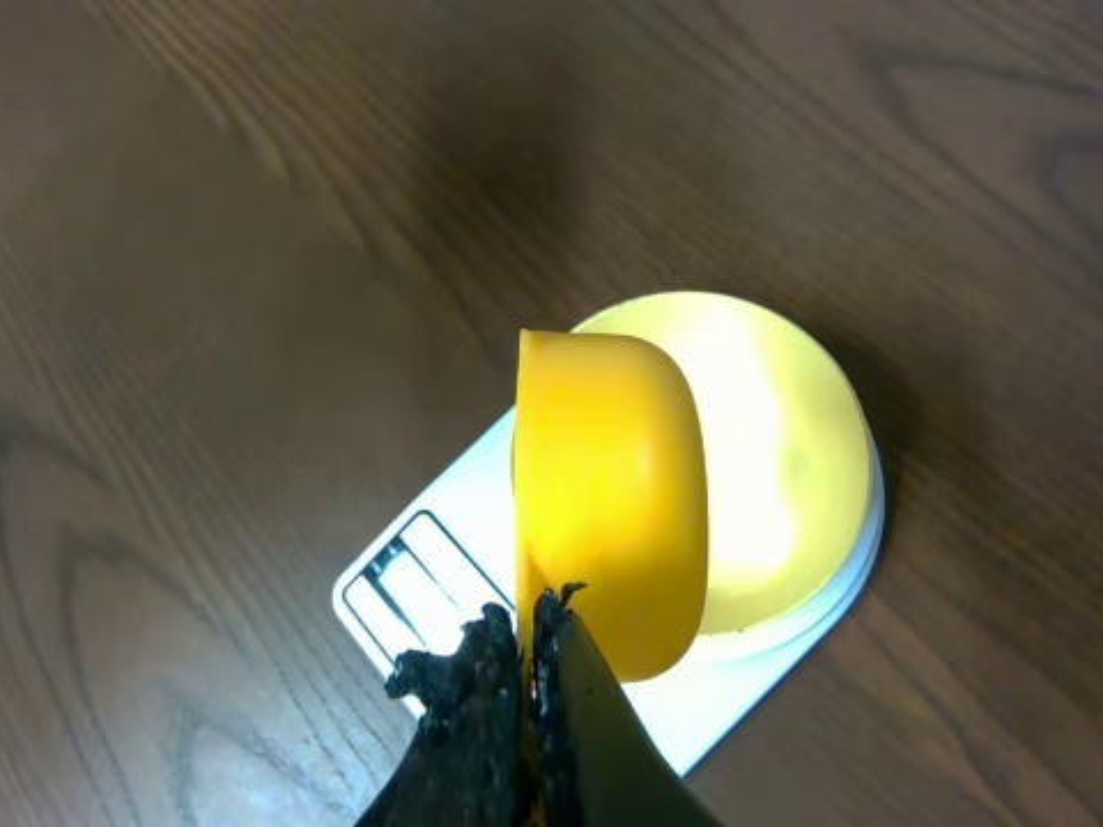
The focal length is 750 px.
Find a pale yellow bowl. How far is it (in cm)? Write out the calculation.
Pixel: (789, 455)
Opposite edges: (687, 292), (810, 596)
Span in the image = √((810 − 687)² + (596 − 292)²) = 328 px
True span ≈ 11.0 cm
Distance = focal length × true span / span in the image = 750 × 11.0 / 328 = 25.2 cm
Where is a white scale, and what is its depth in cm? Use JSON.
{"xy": [435, 566], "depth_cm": 32.0}
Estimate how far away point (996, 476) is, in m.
0.305
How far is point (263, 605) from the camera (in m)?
0.352
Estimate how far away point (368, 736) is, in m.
0.323
